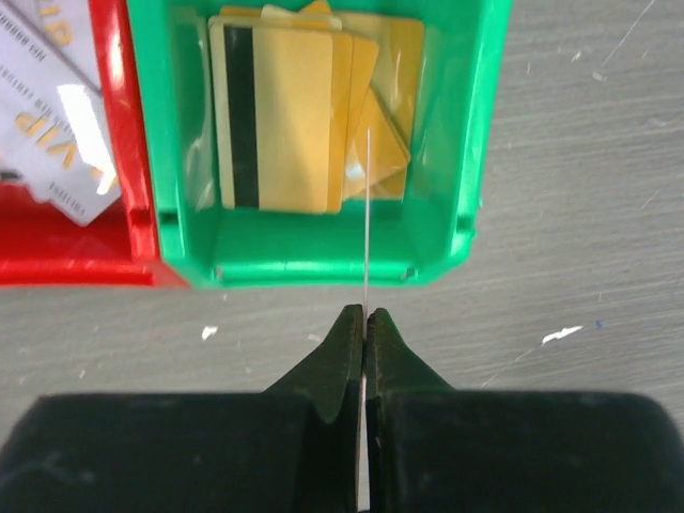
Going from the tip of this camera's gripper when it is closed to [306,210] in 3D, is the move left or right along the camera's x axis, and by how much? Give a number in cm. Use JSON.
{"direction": "left", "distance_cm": 2.5}

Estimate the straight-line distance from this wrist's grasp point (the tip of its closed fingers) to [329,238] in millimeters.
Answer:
91

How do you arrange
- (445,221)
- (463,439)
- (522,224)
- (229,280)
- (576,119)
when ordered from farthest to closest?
(522,224) → (576,119) → (229,280) → (445,221) → (463,439)

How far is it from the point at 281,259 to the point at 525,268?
157 mm

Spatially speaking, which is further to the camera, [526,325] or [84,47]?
[526,325]

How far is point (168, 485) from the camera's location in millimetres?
31

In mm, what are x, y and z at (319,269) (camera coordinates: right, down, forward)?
(-10, 6, 222)

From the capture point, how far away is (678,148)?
25.7cm

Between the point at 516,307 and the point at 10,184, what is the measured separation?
291 mm

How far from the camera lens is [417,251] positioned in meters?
0.222

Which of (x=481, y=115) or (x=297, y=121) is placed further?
(x=297, y=121)

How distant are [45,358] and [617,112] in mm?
360

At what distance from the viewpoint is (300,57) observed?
208 mm

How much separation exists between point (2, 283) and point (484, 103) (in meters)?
0.220

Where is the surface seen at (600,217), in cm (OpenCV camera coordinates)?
(15.8, -2.4, 27.2)

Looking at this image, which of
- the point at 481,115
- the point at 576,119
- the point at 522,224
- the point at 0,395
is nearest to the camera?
the point at 481,115

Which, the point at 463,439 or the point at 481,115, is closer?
the point at 463,439

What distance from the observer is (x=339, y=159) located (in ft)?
0.753

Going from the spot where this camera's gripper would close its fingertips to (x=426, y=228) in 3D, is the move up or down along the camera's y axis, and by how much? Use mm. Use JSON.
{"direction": "up", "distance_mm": 33}

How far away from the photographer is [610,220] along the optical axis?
0.899 ft

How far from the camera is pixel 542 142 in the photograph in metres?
0.250

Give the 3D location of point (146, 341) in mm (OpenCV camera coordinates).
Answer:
(-117, 51, 286)

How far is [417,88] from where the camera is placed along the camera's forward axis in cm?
22.4

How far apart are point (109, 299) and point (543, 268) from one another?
26.1 centimetres

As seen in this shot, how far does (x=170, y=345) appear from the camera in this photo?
0.288m

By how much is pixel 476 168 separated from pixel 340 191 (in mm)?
82

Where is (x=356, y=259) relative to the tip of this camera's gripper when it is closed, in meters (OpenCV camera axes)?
(0.000, -0.019, 0.075)
